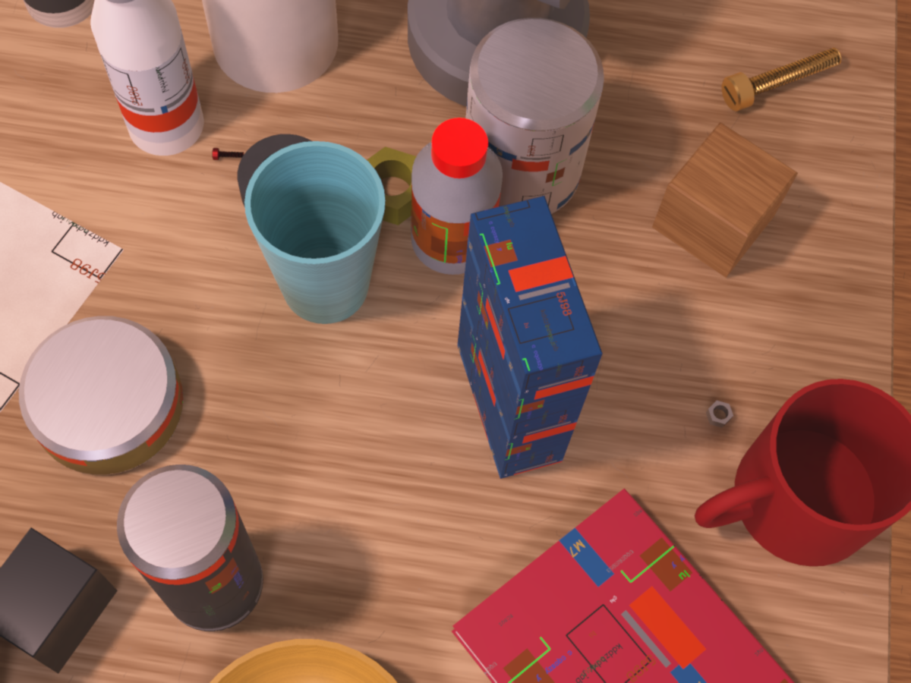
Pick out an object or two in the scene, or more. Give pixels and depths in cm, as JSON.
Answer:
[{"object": "can", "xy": [101, 395], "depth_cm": 70.3}, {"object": "block", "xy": [49, 599], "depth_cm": 64.3}]

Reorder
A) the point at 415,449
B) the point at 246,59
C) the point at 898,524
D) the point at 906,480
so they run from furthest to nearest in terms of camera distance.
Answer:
the point at 898,524 → the point at 246,59 → the point at 415,449 → the point at 906,480

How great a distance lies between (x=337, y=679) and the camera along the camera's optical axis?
0.67m

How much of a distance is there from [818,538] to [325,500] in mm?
266

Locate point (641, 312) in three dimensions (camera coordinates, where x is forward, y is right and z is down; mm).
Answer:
(774, 111, -18)

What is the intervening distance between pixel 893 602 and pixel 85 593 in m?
0.98

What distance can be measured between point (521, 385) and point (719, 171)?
0.23 m

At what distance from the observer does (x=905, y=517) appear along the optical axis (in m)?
1.41

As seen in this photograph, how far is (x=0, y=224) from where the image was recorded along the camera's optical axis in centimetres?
78.0

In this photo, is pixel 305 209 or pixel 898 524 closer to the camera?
pixel 305 209

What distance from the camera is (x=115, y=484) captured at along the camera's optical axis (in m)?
0.72

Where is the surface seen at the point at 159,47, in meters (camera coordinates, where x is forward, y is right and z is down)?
(0.710, -0.163, -0.162)

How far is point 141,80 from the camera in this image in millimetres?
728

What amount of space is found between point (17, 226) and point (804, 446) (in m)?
0.48

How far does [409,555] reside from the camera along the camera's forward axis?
2.332 ft

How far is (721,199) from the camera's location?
743 mm

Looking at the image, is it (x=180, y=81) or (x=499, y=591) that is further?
(x=180, y=81)

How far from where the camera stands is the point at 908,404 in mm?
1464
